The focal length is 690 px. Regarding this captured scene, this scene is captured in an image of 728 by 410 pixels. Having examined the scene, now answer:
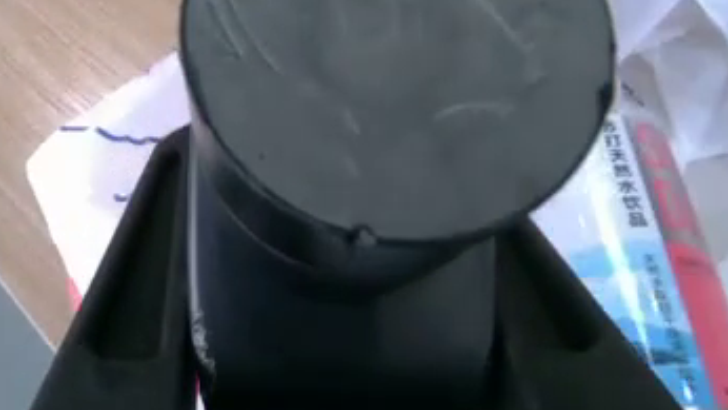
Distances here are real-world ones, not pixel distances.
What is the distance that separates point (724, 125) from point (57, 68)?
0.31 m

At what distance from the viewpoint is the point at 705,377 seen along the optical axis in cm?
18.9

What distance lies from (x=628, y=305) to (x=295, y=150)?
17.0 centimetres

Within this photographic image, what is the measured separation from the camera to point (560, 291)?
0.320 ft

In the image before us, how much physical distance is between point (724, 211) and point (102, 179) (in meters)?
0.23

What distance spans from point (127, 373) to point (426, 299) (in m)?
0.04

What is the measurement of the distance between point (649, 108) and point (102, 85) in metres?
0.25

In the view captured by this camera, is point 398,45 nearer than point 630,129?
Yes

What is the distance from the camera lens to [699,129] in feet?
0.97

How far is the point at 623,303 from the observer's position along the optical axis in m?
0.20

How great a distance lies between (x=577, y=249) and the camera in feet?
0.72

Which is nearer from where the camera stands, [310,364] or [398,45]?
[398,45]

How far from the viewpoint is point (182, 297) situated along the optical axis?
88 millimetres

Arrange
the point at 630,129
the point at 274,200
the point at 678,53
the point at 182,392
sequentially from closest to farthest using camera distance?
1. the point at 274,200
2. the point at 182,392
3. the point at 630,129
4. the point at 678,53

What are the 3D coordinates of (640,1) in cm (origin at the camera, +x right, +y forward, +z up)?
(10.8, 29.1, 8.1)

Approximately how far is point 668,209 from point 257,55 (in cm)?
19.2

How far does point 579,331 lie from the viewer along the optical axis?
9.3 centimetres

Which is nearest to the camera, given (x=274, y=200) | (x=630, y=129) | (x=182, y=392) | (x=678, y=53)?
(x=274, y=200)

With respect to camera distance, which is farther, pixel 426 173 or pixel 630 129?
pixel 630 129

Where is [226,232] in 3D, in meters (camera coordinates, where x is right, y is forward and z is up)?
(-0.016, 0.079, -0.003)

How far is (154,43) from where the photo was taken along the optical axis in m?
0.36

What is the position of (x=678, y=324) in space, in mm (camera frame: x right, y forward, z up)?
(81, 197, -31)

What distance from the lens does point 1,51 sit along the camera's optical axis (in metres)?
0.36
